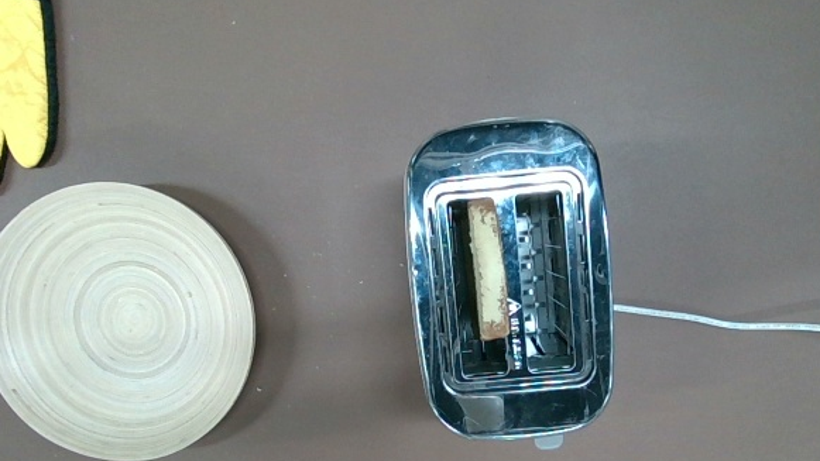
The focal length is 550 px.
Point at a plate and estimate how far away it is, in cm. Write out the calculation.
Pixel: (127, 306)
Edges: (127, 185), (127, 460)
Apparent size = 460 − 185 = 275 px
True size ≈ 30.4 cm
Distance = focal length × true size ÷ apparent size = 550 × 30.4 ÷ 275 = 60.8 cm
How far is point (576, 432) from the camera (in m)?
0.624
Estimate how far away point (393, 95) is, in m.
0.584
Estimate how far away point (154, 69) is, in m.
0.588
